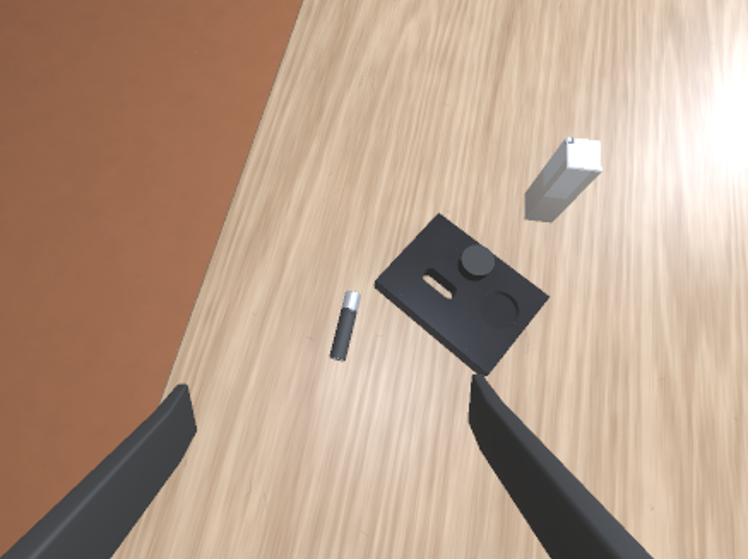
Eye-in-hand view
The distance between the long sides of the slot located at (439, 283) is 0.4 inches.
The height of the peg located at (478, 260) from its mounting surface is 0.4 inches.
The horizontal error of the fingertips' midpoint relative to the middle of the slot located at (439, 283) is 3.9 inches.
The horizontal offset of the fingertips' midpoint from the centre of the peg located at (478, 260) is 4.8 inches.
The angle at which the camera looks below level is 70 deg.
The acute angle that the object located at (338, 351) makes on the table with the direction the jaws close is 75 deg.
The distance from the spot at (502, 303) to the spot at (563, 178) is 3.2 inches.
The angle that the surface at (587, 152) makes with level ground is 0 deg.
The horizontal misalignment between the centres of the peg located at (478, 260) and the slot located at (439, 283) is 1.0 inches.
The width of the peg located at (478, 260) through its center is 0.8 inches.
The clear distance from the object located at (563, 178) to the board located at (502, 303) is 1.7 inches.
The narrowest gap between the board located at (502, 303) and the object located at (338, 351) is 0.4 inches.
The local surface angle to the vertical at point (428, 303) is 90 deg.
